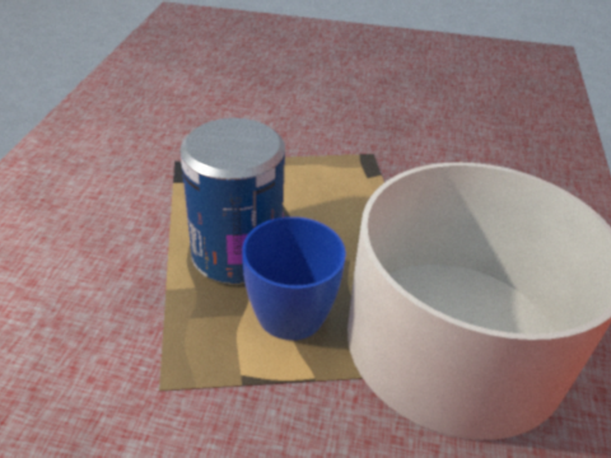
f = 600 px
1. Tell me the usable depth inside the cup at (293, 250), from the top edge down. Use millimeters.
62
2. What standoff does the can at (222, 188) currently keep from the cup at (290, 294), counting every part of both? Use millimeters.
4
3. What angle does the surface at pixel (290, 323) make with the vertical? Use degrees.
10
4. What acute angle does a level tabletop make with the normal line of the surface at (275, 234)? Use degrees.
3
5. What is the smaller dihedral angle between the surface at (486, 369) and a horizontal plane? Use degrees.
90
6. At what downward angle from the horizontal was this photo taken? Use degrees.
41
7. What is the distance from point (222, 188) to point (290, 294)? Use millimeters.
85
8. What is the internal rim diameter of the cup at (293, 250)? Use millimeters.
66
